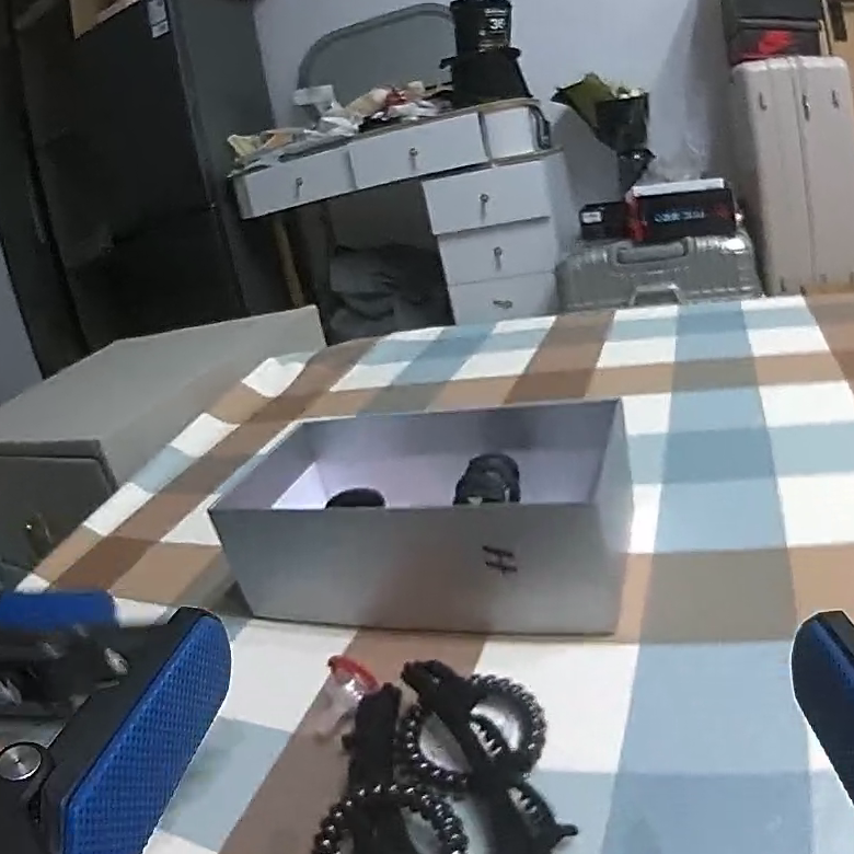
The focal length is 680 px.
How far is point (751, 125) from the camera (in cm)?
148.7
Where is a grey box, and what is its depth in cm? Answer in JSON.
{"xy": [414, 562], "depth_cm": 27.0}
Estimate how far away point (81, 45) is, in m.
1.71
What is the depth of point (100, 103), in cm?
179.6
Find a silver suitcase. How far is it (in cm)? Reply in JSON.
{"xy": [712, 265], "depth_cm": 145.1}
